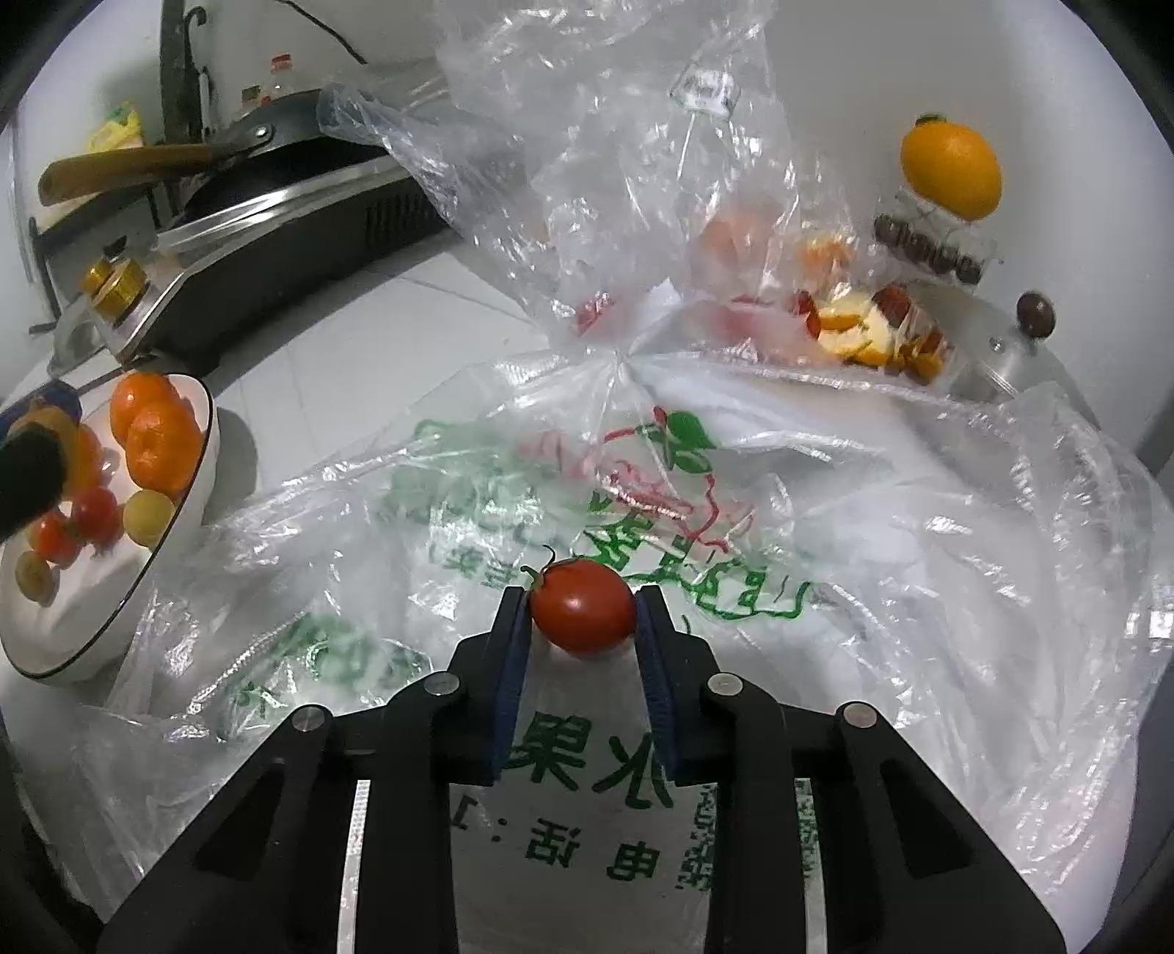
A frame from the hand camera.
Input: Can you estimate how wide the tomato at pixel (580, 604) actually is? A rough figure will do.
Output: Looks like 0.03 metres.
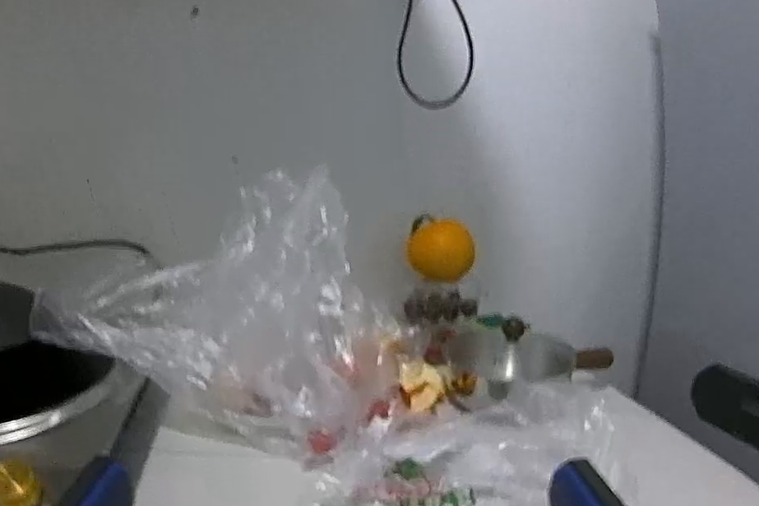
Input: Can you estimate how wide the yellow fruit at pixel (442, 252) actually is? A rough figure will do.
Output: Looks like 0.10 metres.
